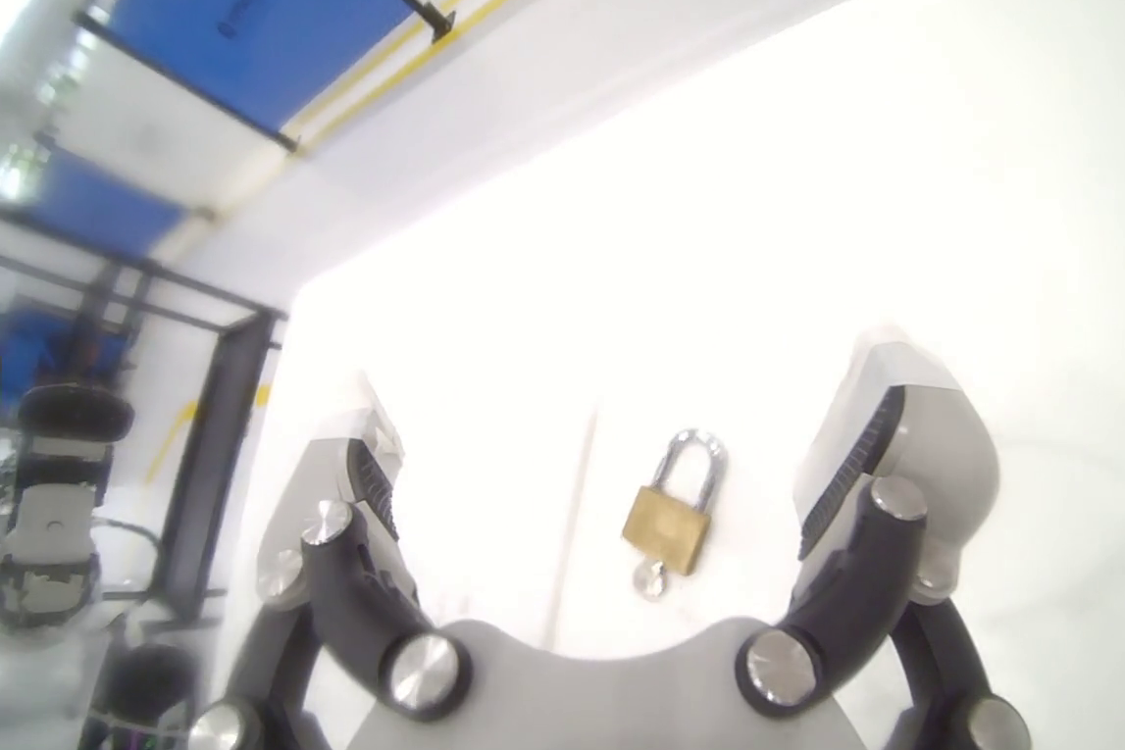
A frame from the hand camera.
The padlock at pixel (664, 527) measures 39 mm across.
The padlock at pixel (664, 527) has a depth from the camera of 265 mm.
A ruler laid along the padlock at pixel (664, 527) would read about 76 mm.
